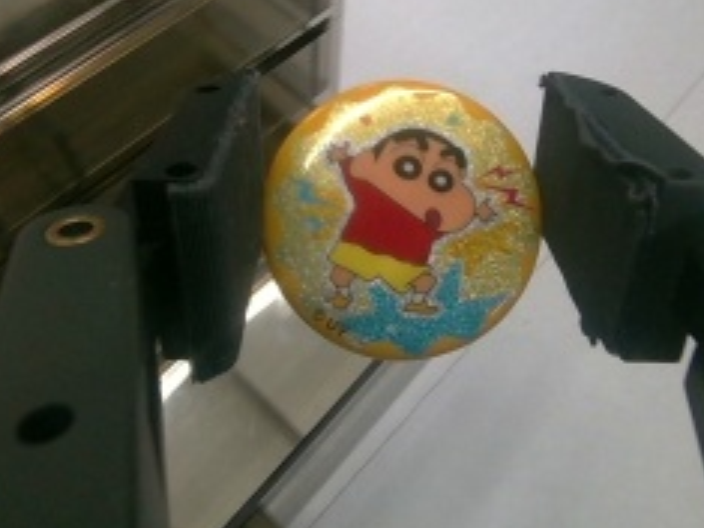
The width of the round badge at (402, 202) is 3.8 centimetres.
